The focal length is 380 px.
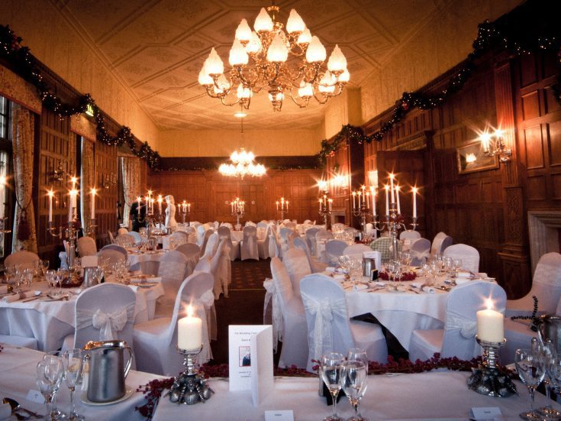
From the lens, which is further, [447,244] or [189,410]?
[447,244]

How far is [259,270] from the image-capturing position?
9.51 metres

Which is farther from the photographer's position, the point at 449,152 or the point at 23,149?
the point at 449,152

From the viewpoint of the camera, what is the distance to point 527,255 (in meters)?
5.73

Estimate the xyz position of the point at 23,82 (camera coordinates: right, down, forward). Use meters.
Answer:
(-4.18, -2.07, 5.67)

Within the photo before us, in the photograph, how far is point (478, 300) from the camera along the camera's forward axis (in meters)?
2.54

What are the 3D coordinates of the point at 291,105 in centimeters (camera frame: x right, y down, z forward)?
(34, -374, 1357)

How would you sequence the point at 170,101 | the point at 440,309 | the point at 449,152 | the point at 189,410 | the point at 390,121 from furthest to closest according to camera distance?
the point at 170,101 > the point at 390,121 > the point at 449,152 > the point at 440,309 > the point at 189,410

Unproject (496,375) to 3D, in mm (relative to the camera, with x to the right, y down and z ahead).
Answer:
(749, 579, 1410)

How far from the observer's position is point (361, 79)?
1147cm

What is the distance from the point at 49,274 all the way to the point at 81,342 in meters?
0.91

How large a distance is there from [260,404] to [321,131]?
628 inches

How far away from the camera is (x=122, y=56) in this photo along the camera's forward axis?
881 centimetres

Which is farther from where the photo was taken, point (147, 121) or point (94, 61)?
point (147, 121)

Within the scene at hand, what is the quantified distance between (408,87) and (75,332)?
8705mm

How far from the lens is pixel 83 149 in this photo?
27.4ft

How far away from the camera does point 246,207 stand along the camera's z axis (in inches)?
663

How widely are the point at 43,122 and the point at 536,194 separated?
316 inches

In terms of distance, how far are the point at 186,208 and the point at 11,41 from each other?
11614 mm

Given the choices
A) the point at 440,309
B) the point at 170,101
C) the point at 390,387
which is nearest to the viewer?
the point at 390,387

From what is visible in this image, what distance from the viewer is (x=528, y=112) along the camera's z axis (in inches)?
225

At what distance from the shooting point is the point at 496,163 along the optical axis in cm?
632

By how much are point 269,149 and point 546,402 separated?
16.6 metres
